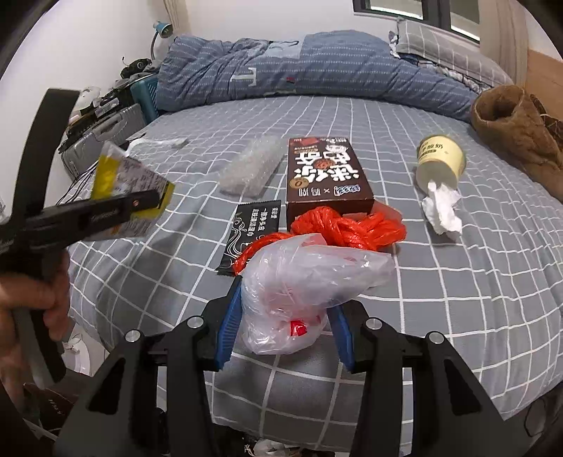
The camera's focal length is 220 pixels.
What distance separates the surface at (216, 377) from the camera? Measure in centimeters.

14.1cm

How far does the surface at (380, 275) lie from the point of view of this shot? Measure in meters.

0.082m

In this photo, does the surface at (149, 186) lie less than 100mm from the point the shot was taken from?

no

